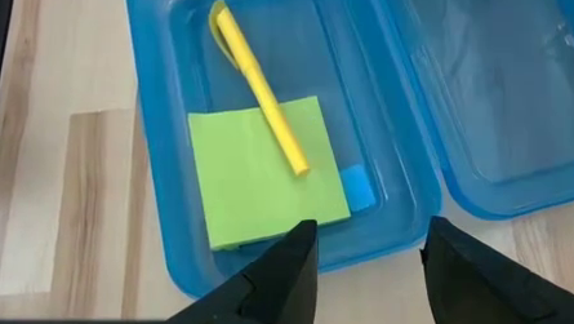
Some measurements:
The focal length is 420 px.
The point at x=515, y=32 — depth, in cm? The camera is 25.0 centimeters from the point at x=515, y=32.
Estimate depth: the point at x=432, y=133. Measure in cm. Maybe 22.5 centimeters.
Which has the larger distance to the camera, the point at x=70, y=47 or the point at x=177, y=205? It would be the point at x=70, y=47.
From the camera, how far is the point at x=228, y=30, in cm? About 26.5 centimeters.
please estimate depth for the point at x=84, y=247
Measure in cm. 25.8 centimeters, roughly.
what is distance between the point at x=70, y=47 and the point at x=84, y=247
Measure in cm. Looks like 14.0 centimeters.
